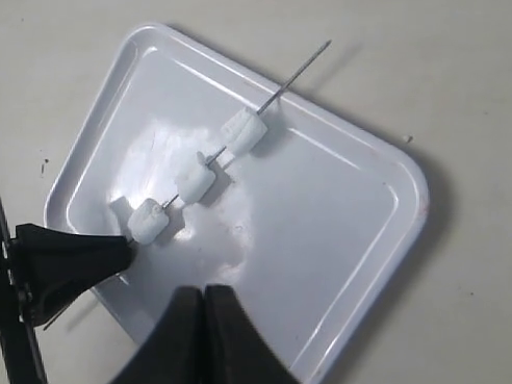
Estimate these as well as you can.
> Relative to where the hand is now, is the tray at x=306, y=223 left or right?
right
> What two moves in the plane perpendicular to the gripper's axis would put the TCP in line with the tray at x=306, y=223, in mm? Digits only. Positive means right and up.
[61, -53]
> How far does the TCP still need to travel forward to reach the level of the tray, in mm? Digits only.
171
